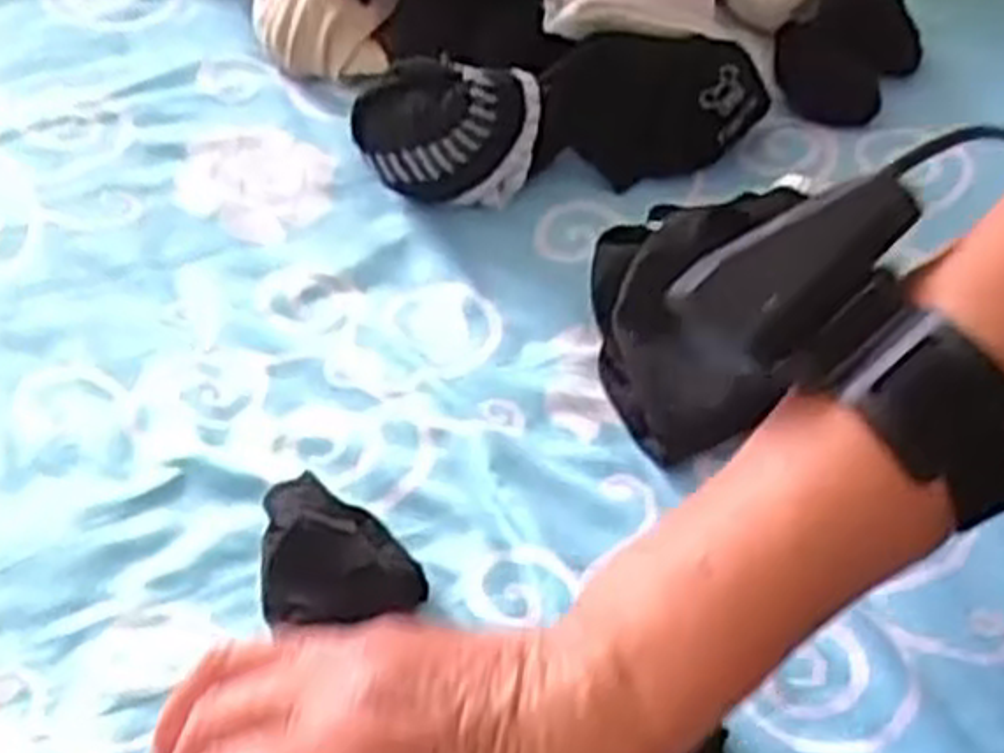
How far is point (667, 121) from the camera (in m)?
0.542
